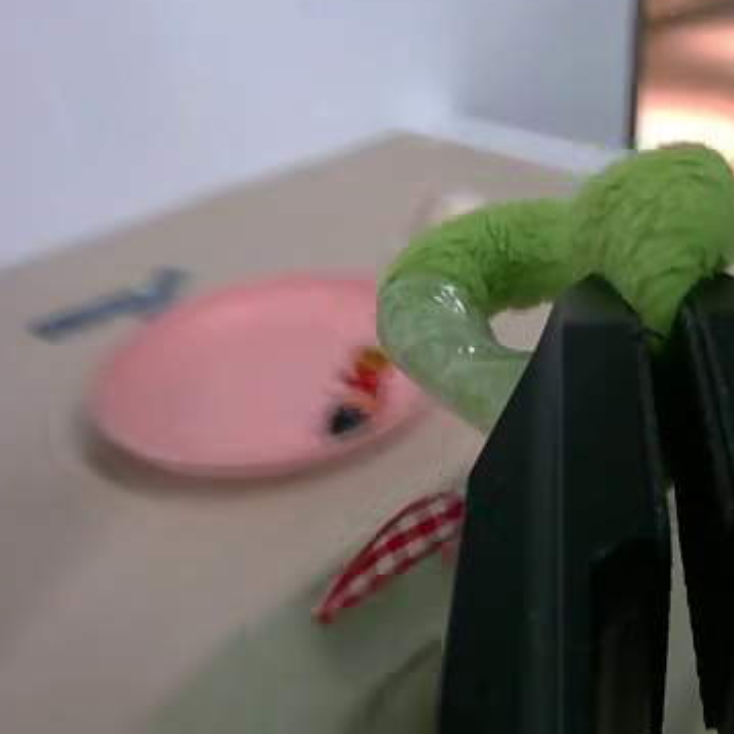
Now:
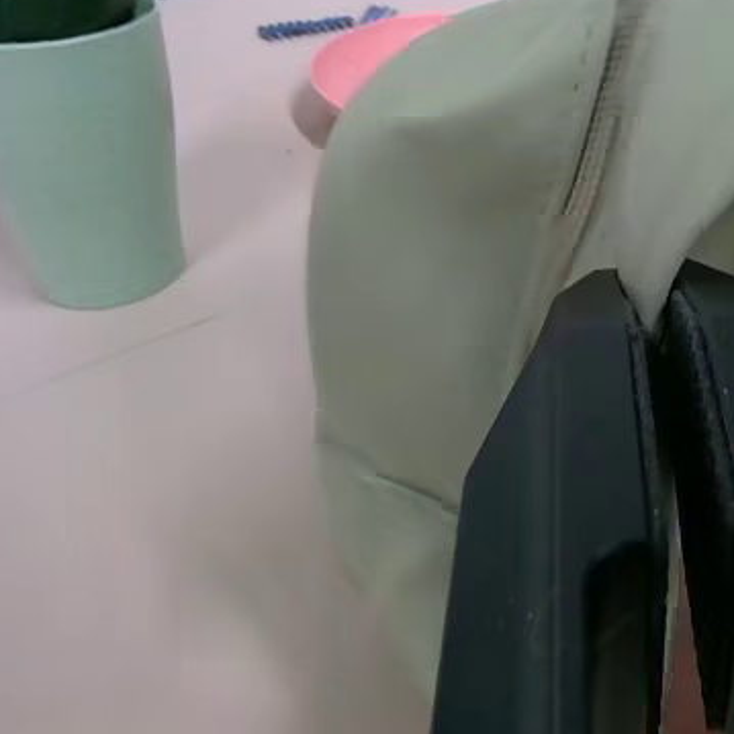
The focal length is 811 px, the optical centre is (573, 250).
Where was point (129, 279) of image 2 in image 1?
out of view
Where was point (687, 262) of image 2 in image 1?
moved
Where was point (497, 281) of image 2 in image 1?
out of view
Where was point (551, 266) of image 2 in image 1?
out of view
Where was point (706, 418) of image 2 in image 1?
on the gripper
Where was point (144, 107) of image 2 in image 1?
out of view
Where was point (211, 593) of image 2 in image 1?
out of view
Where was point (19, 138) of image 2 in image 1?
out of view
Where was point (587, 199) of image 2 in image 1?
out of view
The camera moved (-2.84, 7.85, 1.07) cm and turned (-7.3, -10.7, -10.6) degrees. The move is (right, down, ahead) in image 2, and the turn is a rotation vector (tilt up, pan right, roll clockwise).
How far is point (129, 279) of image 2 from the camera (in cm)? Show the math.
Match in image 1: out of view, so can't triangulate
Estimated depth ≈ 29.9 cm
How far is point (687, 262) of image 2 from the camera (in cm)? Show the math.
Match in image 1: it moved, so can't triangulate
Estimated depth ≈ 9.8 cm
